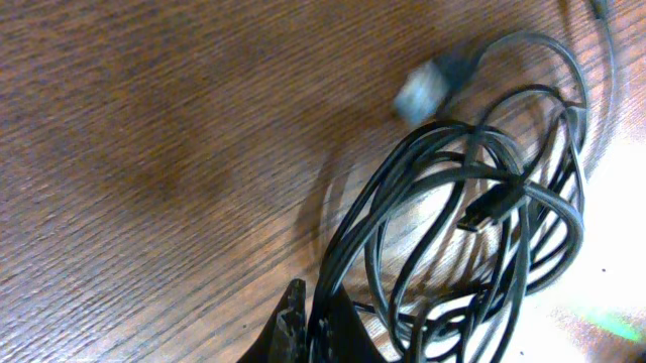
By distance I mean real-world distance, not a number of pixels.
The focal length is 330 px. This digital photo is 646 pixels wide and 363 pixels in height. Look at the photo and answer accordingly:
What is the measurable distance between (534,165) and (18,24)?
0.20m

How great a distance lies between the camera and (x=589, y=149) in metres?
0.18

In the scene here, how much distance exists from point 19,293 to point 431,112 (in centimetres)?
13.8

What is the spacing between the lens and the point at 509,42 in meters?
0.14

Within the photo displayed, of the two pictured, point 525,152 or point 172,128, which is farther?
point 525,152

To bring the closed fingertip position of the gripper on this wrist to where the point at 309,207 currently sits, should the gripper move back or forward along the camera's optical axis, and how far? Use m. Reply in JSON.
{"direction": "forward", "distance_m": 0.018}

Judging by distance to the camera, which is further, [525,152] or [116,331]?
[525,152]

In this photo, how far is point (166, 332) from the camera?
101 mm

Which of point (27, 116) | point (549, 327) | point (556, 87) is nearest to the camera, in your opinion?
point (27, 116)

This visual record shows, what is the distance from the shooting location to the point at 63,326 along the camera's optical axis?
0.289 ft

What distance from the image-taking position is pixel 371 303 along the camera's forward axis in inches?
5.31

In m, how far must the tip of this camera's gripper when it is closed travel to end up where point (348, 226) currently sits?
0.03

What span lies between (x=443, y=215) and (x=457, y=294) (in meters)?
0.05

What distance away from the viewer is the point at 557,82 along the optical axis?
157 millimetres

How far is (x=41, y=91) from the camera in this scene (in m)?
0.07

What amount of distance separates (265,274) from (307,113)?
0.184 ft

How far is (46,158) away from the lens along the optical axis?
78 mm

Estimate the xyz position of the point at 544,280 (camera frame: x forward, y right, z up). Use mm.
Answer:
(186, 126, -57)

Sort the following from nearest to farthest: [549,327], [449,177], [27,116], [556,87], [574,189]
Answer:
[27,116] < [449,177] < [556,87] < [574,189] < [549,327]

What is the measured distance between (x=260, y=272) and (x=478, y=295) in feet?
0.37

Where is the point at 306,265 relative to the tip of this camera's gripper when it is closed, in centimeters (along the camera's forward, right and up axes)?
(2.3, -0.5, 0.3)

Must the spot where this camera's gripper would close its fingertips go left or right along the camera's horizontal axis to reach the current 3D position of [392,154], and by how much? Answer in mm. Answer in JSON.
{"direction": "right", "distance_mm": 26}

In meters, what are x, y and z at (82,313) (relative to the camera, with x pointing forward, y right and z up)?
(0.090, -0.067, -0.036)

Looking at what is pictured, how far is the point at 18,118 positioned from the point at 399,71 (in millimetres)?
108

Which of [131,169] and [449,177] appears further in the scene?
[449,177]

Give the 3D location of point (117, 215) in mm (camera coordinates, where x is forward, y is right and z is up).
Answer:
(88, -56, -9)

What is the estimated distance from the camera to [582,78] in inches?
6.46
